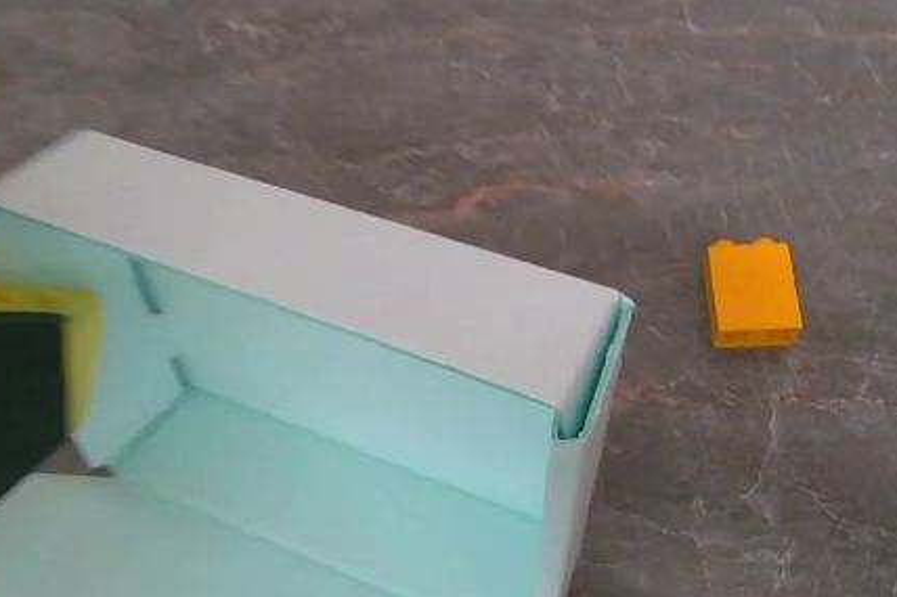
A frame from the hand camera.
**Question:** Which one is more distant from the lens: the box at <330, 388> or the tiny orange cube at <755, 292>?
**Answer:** tiny orange cube

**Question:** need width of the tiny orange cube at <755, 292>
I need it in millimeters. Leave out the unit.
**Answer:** 34

